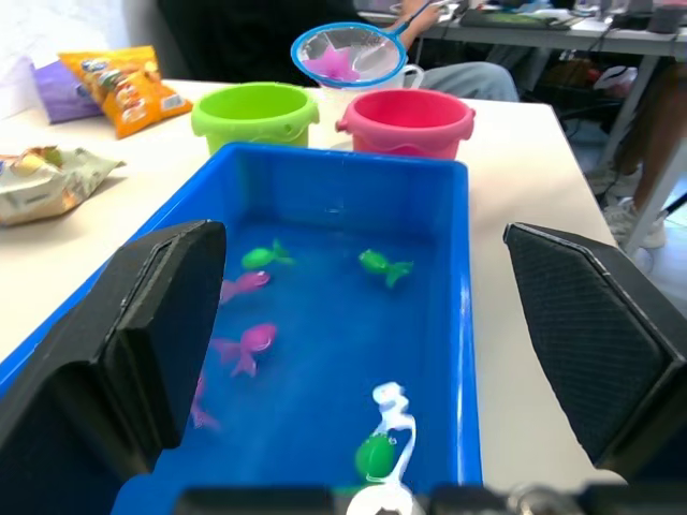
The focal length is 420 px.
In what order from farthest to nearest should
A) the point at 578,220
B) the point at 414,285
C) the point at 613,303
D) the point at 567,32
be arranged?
the point at 567,32 → the point at 578,220 → the point at 414,285 → the point at 613,303

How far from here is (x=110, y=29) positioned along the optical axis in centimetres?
77.2

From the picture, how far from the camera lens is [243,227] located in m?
0.36

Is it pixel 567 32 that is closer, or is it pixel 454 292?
pixel 454 292

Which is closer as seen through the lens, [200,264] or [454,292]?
[200,264]

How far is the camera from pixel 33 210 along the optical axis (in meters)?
0.38

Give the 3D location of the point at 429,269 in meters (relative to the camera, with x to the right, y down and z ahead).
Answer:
(0.068, 0.009, 0.319)

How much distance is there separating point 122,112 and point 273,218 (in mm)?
340

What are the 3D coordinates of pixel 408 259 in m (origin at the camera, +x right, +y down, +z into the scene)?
(0.053, 0.001, 0.327)

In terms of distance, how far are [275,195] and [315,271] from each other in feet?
0.28

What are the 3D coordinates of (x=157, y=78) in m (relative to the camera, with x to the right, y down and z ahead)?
(-0.266, -0.261, 0.612)

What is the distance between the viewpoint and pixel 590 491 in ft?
0.15

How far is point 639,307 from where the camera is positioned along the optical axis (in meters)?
0.06

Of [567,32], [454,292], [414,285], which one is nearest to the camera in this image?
[454,292]

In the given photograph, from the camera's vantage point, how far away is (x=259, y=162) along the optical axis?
34.7 cm

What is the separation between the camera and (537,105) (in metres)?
0.66

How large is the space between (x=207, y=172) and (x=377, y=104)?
0.637 feet

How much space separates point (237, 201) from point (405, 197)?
0.14 m

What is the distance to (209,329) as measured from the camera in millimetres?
84

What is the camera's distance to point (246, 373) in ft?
0.81

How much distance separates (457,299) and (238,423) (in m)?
0.13

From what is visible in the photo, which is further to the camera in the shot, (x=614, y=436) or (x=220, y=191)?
(x=220, y=191)

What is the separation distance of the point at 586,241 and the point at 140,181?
482 millimetres
